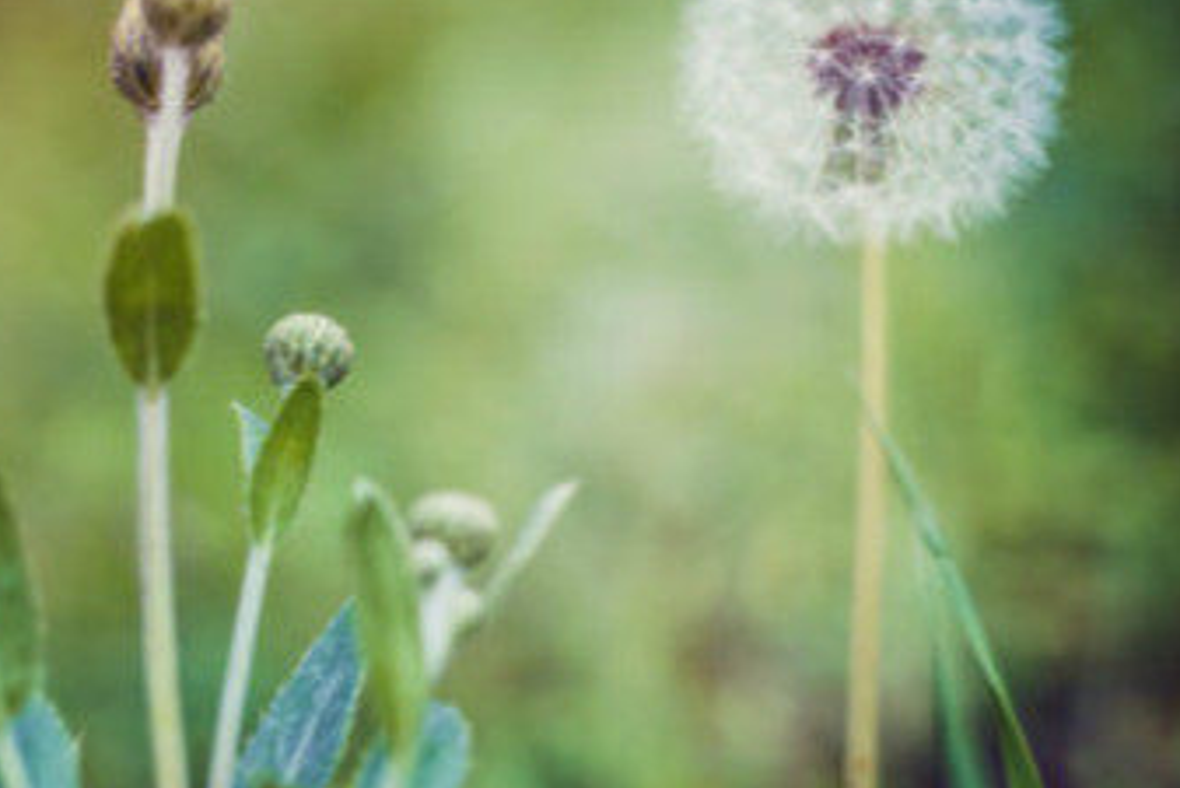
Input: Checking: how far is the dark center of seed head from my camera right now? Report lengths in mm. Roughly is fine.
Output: 346 mm
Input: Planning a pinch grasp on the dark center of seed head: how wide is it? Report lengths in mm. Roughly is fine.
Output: 13 mm
